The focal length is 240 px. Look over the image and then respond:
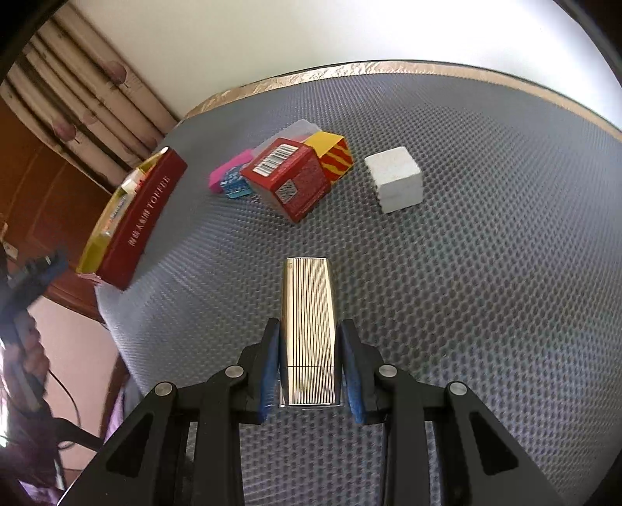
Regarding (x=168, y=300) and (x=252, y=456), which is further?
(x=168, y=300)

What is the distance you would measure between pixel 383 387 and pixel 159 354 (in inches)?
8.68

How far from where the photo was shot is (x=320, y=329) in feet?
0.35

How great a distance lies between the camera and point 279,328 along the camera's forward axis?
0.11 metres

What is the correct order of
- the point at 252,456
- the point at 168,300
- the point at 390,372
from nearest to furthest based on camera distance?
the point at 390,372, the point at 252,456, the point at 168,300

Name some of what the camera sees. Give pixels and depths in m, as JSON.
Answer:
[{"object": "yellow striped box", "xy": [334, 155], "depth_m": 0.183}, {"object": "pink eraser", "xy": [218, 178], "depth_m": 0.246}, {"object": "white cube", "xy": [395, 179], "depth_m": 0.142}, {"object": "red toffee box", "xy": [143, 222], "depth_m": 0.279}, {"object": "red barcode carton", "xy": [287, 179], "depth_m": 0.163}, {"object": "ribbed gold lighter", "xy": [310, 331], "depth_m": 0.107}]

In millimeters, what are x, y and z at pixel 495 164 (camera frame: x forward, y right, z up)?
(148, 160, 84)

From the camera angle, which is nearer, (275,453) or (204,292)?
(275,453)

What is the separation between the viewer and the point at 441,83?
0.725 feet

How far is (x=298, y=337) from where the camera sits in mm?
106

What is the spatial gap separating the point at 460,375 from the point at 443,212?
0.369 ft

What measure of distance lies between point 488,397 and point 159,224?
0.40 m

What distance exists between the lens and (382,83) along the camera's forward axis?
0.26 meters

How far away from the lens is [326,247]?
0.18 metres

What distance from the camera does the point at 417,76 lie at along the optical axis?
0.806 feet

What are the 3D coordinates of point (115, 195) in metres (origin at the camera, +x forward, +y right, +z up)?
(0.349, -0.389, 0.132)

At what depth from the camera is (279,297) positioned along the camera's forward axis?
0.17 meters

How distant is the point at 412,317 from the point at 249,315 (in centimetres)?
11.5
